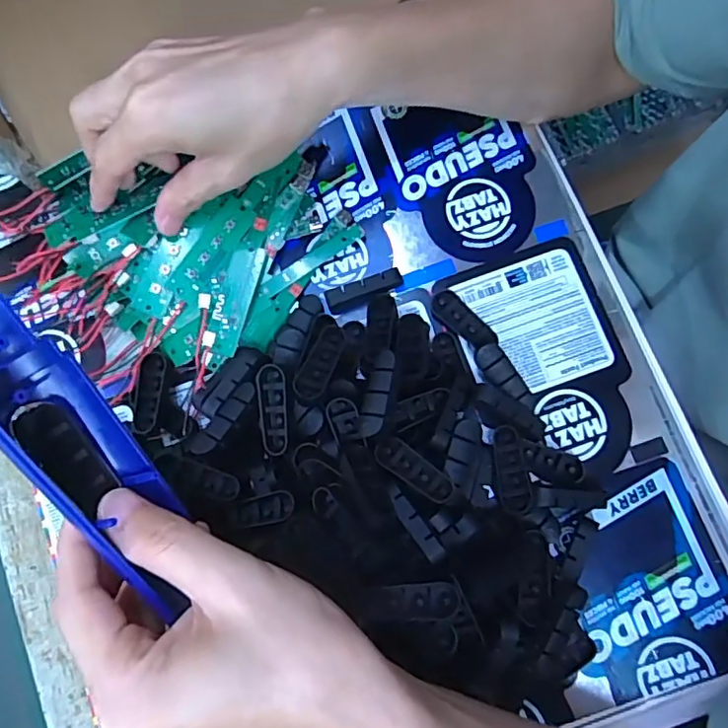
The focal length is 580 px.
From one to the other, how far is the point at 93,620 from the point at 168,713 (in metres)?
0.040

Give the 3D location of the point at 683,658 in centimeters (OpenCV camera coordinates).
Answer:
(17.6, 16.2, 31.8)

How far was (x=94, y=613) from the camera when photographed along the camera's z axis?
0.199m

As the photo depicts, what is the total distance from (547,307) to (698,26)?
0.171 meters

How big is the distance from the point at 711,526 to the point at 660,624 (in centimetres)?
6.2

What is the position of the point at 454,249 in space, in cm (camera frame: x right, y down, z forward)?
(5.7, -7.3, 36.4)

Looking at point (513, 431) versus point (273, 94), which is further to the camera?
point (513, 431)

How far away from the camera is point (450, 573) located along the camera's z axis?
287mm

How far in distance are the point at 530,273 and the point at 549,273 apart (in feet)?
0.040

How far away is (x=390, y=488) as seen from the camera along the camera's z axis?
0.985 ft

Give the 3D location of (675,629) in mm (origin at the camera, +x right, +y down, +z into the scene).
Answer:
(172, 147, 319)

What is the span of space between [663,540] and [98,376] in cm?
34.6

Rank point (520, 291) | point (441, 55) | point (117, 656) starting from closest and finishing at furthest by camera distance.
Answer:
point (117, 656)
point (441, 55)
point (520, 291)

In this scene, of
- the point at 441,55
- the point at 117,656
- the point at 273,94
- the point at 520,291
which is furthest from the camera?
the point at 520,291

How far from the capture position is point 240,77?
27.1 cm

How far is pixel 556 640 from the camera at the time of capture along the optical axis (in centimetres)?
29.3

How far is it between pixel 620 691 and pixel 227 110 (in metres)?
0.369

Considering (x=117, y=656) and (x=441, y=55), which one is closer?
(x=117, y=656)

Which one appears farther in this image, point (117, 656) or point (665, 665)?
point (665, 665)

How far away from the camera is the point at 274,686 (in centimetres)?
19.4

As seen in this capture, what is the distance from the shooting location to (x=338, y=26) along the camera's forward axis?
0.279 metres

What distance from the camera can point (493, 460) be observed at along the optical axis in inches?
12.88

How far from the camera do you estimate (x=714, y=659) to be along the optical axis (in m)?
0.317
